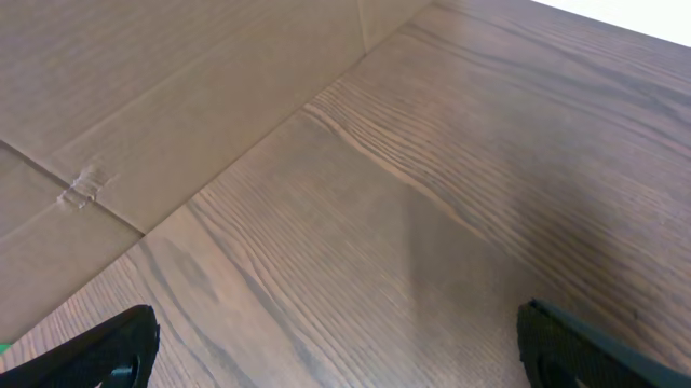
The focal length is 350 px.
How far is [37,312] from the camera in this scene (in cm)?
37.4

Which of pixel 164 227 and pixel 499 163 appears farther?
pixel 164 227

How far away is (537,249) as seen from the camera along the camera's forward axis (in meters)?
0.32

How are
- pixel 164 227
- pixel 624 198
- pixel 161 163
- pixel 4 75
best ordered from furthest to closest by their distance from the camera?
pixel 164 227 → pixel 161 163 → pixel 624 198 → pixel 4 75

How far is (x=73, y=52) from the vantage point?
0.27 metres

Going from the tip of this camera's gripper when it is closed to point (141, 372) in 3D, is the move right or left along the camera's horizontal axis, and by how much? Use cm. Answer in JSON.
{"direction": "left", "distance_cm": 5.1}

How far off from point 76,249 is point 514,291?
17.27 inches

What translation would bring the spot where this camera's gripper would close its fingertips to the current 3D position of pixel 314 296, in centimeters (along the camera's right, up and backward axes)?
(-3.1, -6.6, -24.6)

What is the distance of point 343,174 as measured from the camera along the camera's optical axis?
16.17 inches

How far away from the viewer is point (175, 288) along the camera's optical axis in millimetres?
375

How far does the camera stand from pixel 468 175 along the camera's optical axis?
379mm

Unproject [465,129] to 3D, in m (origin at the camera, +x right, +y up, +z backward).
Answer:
(0.138, 0.076, -0.411)

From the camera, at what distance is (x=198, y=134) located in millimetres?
392

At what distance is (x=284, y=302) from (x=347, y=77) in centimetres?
31.9

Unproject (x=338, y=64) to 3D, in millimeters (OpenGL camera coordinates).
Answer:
(-13, 182, -486)

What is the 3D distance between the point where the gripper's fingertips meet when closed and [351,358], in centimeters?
23.7

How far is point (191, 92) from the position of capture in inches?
14.21

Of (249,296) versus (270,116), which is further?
(270,116)

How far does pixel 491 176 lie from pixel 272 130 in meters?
0.28

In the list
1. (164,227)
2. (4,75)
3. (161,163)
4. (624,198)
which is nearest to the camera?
(4,75)

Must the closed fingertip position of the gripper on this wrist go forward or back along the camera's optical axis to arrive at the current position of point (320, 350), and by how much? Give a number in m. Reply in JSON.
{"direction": "forward", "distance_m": 0.219}

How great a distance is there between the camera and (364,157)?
417 mm

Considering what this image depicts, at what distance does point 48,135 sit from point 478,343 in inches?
15.78

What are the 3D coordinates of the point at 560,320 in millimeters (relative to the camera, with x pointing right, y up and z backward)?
(48, -28, -78)

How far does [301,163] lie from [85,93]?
22.0cm

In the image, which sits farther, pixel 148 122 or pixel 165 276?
pixel 165 276

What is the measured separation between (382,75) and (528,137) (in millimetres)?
207
